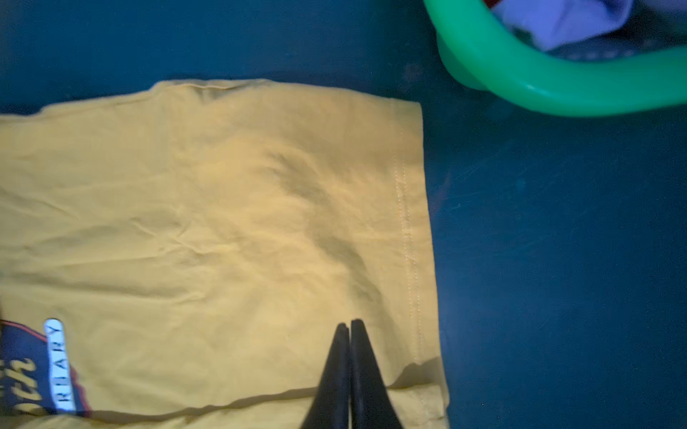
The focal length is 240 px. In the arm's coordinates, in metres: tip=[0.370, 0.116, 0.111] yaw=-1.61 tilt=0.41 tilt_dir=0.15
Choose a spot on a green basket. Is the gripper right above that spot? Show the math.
Green basket: pixel (556, 93)
Where the gripper would land: (350, 264)
Offset right in the image ≈ 0.082 m
Offset up in the image ≈ 0.089 m
Image right, in the arm's axes = (cos(yaw), sin(yaw)) = (cos(-1.61), sin(-1.61)) = (-0.039, -0.999)
Image up, in the arm's axes = (-sin(yaw), cos(yaw)) = (0.999, -0.039)
Move = offset right × image right + offset up × image up = 0.082 × (-0.039, -0.999) + 0.089 × (0.999, -0.039) = (0.086, -0.085) m
Target = tip + move = (0.370, 0.116) + (0.086, -0.085) = (0.456, 0.031) m
Length of the move = √(0.086² + (-0.085)²) = 0.121 m
Lined up (within 0.02 m)? 0.121 ≥ 0.02, so no
